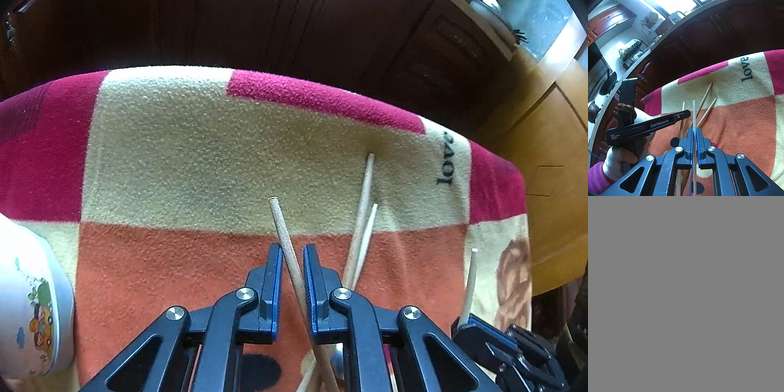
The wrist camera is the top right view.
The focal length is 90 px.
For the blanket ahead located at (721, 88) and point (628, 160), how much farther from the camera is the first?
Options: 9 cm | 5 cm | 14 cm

9 cm

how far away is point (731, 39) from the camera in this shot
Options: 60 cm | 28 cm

60 cm

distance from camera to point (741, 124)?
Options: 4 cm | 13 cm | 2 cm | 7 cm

13 cm

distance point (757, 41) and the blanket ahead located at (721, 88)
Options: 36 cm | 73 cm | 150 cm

73 cm

